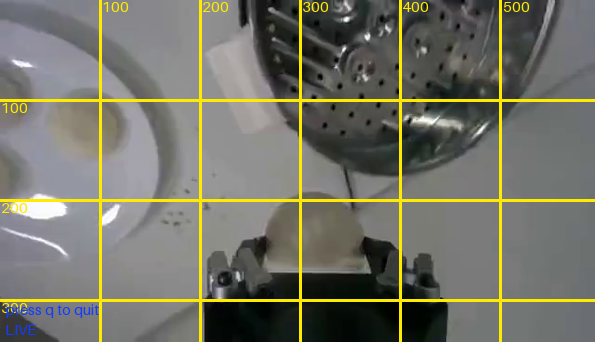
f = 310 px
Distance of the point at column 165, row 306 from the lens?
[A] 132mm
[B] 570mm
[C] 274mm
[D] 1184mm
B
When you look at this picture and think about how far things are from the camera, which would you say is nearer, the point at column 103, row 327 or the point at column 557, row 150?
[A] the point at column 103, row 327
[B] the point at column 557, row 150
A
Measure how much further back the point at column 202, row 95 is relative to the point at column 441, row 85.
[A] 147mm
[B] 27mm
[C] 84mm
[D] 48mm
C
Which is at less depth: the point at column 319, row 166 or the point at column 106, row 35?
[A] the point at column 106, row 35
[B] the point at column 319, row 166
A
